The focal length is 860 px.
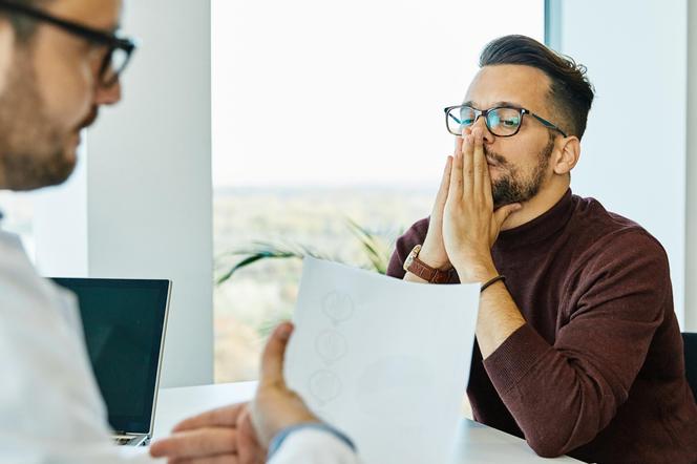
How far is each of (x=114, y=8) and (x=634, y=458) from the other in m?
1.22

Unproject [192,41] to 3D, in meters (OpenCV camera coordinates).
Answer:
(-0.38, -0.46, 2.08)

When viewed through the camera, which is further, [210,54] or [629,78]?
[629,78]

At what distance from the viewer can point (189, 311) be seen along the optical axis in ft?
6.94

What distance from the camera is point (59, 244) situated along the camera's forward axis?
6.61 feet

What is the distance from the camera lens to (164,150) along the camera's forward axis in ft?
6.75

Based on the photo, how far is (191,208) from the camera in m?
2.09

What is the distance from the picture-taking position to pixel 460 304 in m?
1.10

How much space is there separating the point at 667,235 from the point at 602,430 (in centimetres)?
153

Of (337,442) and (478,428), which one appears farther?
(478,428)

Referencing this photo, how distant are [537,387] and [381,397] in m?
0.34

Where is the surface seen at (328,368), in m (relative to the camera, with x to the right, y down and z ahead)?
(-0.03, 0.19, 1.16)

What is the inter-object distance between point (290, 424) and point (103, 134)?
4.61 ft

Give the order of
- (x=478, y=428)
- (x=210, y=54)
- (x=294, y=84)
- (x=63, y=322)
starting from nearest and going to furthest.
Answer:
(x=63, y=322) → (x=478, y=428) → (x=210, y=54) → (x=294, y=84)

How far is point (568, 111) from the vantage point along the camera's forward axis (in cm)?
170

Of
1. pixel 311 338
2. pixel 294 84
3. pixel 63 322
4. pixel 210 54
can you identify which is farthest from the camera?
pixel 294 84

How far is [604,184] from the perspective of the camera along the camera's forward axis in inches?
118

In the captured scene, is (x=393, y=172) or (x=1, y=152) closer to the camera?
(x=1, y=152)

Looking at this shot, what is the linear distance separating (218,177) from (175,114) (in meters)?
0.55

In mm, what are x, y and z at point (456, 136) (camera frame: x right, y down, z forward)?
(217, -191, 1734)

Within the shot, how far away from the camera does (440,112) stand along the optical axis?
9.41 ft

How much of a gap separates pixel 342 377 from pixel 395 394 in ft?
0.26

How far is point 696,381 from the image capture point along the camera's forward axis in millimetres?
1640
